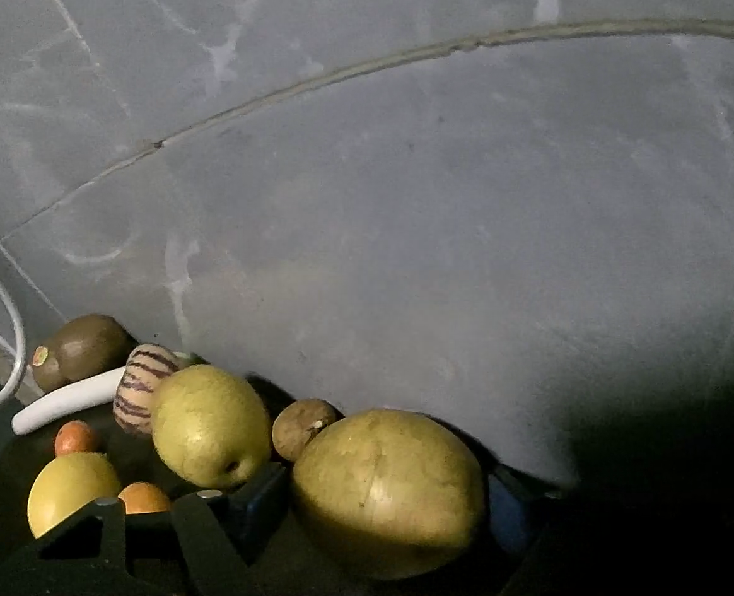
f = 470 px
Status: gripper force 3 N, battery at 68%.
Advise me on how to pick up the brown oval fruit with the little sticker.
Grip it gently around its middle so that the soft flesh doesn't bruise.

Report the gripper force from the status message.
3 N

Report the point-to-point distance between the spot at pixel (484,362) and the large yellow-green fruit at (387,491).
4.1cm

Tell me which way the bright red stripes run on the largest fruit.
It has no bright red stripes; it's yellowish-green.

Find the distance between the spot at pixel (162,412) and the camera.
18.7cm

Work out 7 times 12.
84

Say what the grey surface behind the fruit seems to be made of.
It looks like smooth stone or tile with pale, marble-like veins.

